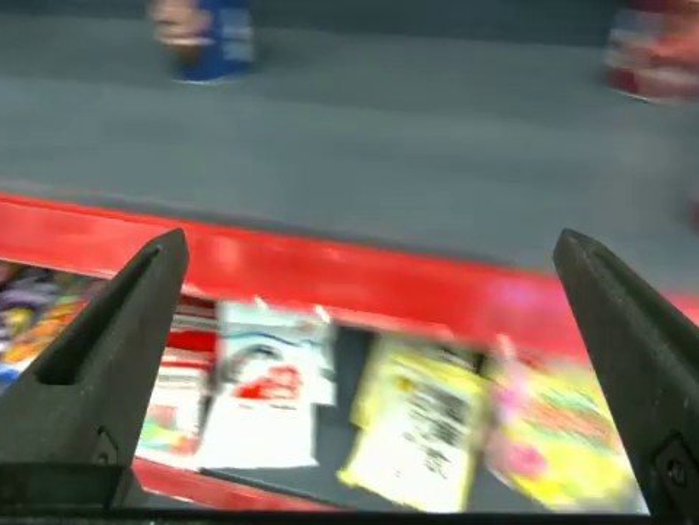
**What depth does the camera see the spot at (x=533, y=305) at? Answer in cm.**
22.3 centimetres

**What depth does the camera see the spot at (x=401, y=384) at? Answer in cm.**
61.6 centimetres

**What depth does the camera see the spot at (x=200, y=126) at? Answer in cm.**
32.6 centimetres

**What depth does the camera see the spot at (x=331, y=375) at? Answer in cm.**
64.1 centimetres

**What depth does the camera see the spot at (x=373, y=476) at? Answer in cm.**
55.1 centimetres

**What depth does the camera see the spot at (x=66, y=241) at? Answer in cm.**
25.6 centimetres

